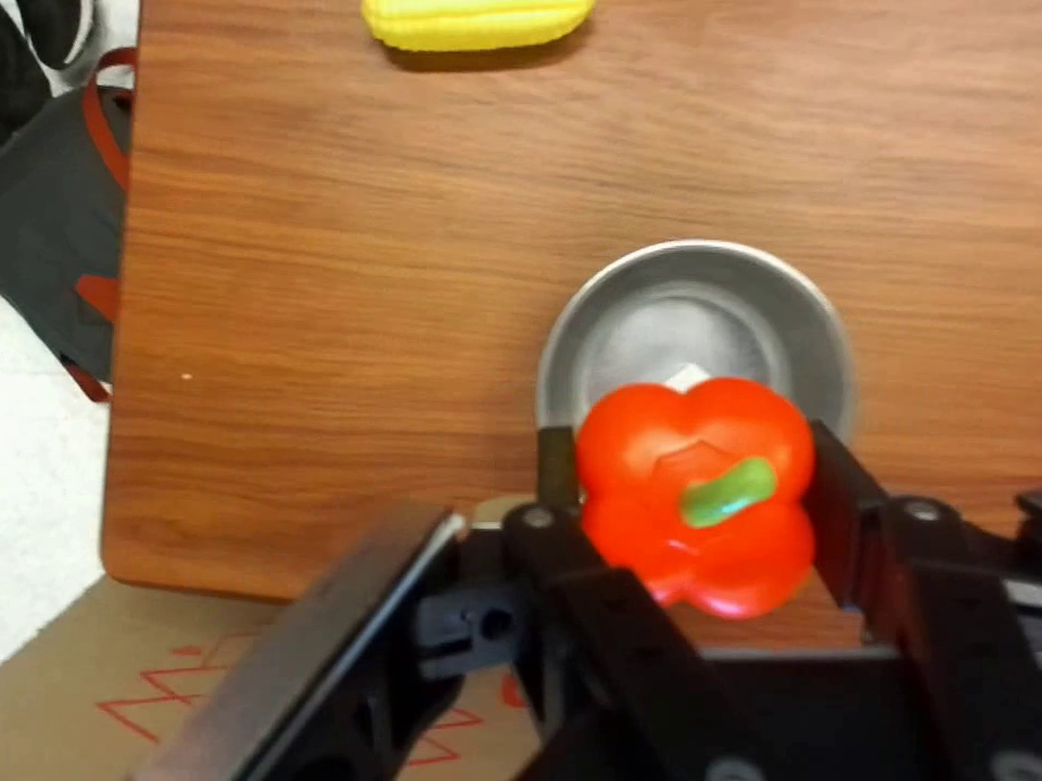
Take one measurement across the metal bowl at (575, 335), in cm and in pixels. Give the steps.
Physical size ≈ 11.4 cm
Opposite edges: (550, 331), (848, 342)
Size in the image = √((848 − 550)² + (342 − 331)²) = 298 px
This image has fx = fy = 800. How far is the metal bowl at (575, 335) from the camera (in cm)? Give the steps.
Depth = focal length × physical size / size in the image = 800 × 11.4 / 298 = 30.6 cm
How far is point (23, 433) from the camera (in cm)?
112.7
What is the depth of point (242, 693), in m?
0.088
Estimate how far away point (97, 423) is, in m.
1.123
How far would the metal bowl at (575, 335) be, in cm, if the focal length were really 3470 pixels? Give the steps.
Depth = focal length × physical size / size in the image = 3470 × 11.4 / 298 = 132.7 cm
